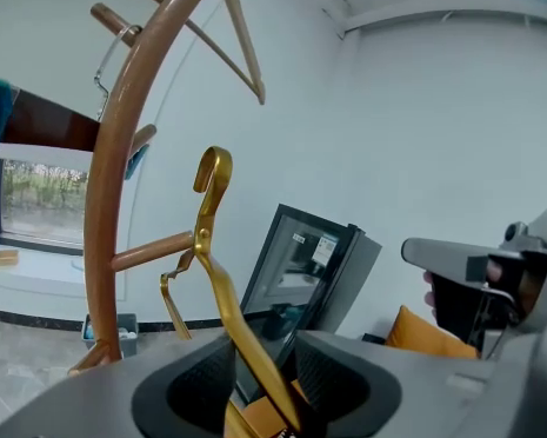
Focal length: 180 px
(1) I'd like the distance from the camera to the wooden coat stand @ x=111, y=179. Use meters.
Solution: ~0.115 meters
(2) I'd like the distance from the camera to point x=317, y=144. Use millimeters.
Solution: ~1218 millimeters
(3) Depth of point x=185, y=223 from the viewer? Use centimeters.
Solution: ~87.7 centimeters
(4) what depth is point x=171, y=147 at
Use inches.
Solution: ~29.5 inches
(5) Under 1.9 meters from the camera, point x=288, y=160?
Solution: yes
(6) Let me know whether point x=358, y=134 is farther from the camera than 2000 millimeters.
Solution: no
